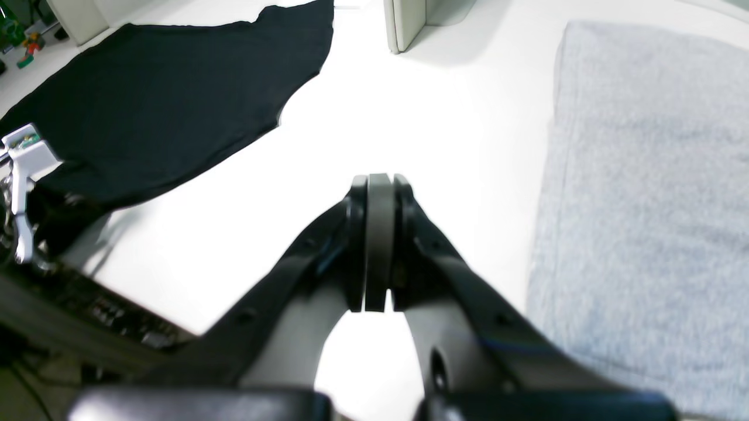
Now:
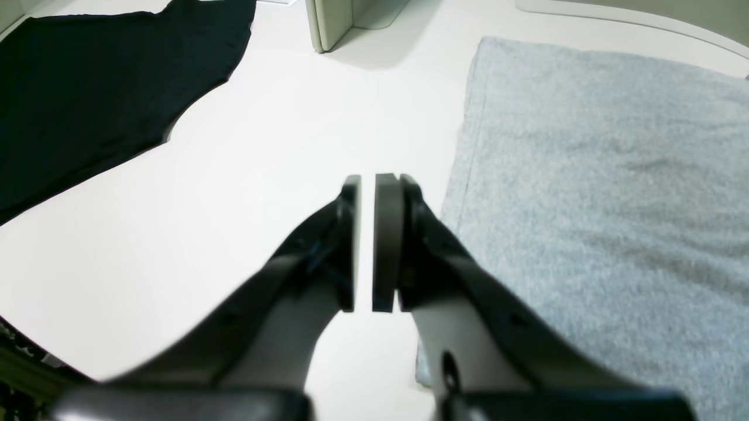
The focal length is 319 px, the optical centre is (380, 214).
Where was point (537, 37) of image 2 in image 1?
[632, 18]
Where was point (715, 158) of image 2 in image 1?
out of view
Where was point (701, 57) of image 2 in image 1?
out of view
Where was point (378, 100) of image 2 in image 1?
[462, 94]
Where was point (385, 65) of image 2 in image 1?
[466, 59]
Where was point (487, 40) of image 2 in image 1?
[574, 25]
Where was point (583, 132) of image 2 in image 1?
[696, 119]
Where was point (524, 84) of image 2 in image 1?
[622, 70]
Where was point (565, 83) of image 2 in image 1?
[670, 67]
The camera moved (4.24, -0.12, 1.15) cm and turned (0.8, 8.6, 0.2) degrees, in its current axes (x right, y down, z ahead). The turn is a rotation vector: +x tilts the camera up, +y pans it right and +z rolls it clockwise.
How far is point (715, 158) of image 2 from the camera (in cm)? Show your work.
In image 1: out of view, so can't triangulate
Depth ~ 30.4 cm
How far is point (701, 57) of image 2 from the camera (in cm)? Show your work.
In image 1: out of view, so can't triangulate
Depth ~ 39.9 cm
